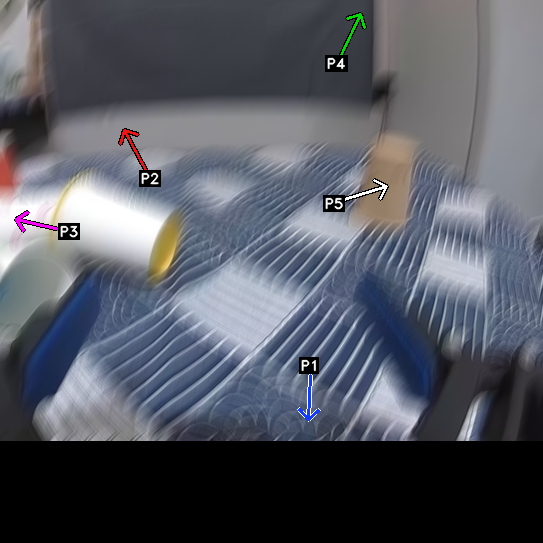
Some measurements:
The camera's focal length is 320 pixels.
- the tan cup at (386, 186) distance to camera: 31.7 cm.
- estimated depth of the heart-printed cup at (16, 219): 20.1 cm.
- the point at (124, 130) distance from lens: 95.9 cm.
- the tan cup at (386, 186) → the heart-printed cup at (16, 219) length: 35.4 cm.
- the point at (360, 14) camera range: 89.0 cm.
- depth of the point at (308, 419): 14.9 cm.
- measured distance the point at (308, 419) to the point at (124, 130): 104.9 cm.
